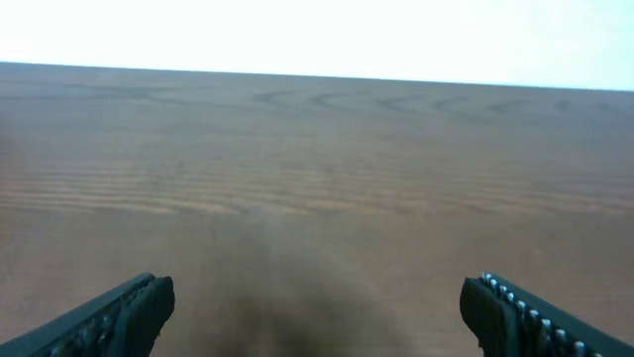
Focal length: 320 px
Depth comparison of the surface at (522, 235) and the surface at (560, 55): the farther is the surface at (560, 55).
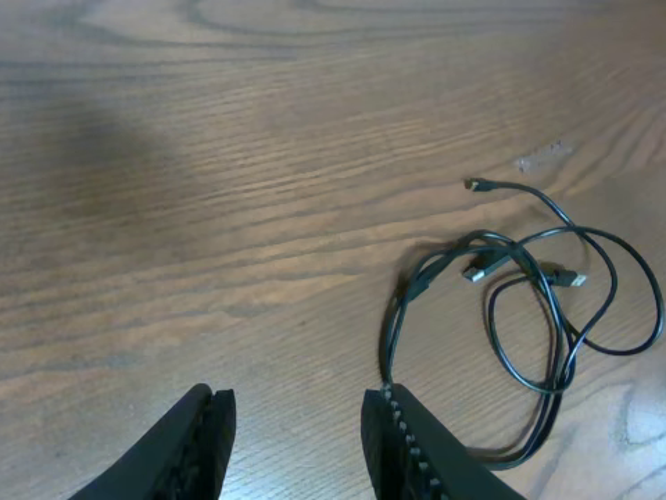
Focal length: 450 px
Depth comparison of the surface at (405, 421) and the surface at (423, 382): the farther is the surface at (423, 382).
